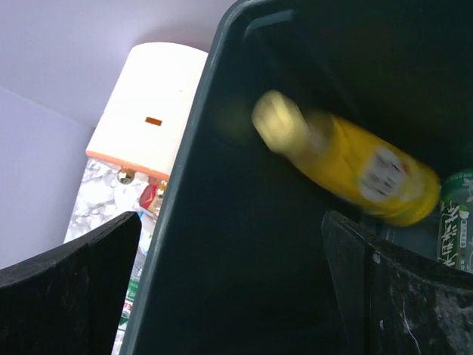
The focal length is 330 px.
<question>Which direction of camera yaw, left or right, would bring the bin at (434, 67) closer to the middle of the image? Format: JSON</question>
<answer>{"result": "right"}</answer>
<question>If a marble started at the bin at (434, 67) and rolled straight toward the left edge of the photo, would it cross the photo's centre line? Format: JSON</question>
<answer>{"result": "yes"}</answer>
